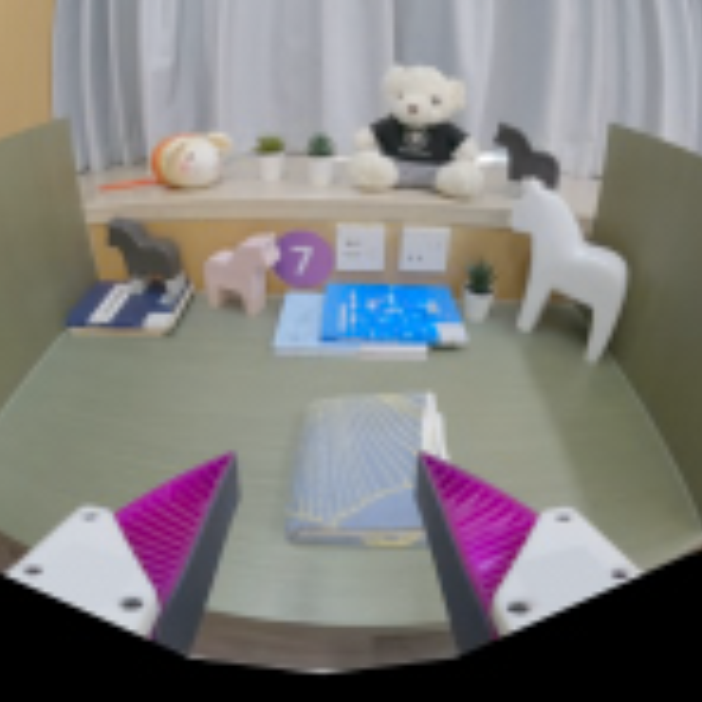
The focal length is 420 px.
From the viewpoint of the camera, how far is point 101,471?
0.445m

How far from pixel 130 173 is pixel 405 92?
29.09 inches

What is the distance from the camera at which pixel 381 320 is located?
69.6cm

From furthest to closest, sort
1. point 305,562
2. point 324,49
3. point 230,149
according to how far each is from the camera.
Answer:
1. point 324,49
2. point 230,149
3. point 305,562

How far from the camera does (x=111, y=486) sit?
0.431 m

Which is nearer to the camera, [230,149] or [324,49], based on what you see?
[230,149]

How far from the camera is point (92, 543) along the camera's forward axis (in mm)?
82

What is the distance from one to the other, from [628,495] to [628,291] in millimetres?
358

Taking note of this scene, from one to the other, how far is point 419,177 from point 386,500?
578 millimetres

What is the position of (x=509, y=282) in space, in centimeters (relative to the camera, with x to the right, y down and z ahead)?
(31.8, -12.9, 77.8)

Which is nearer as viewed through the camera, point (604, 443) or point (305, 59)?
point (604, 443)

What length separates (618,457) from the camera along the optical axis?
0.478 metres

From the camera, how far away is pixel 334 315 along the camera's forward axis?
0.699 m

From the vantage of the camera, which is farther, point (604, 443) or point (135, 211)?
point (135, 211)

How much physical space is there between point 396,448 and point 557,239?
42.3 cm

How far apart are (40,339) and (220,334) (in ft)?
1.143

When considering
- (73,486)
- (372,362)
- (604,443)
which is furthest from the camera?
(372,362)

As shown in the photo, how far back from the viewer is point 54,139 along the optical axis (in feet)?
1.767

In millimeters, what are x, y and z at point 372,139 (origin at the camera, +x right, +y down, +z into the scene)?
(45, -394, 711)

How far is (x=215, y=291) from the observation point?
2.413 ft

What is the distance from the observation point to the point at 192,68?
2.865 feet

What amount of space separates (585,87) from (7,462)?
1590mm

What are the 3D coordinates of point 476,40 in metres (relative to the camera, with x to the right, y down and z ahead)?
(0.345, -0.781, 0.810)
